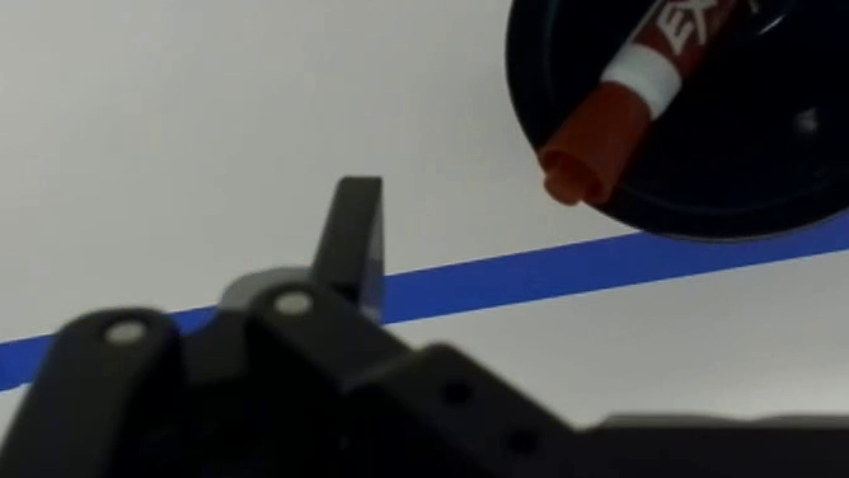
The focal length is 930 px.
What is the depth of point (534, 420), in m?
0.088
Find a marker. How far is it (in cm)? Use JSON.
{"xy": [590, 149], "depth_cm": 19.9}
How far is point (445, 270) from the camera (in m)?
0.360
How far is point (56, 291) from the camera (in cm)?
37.8
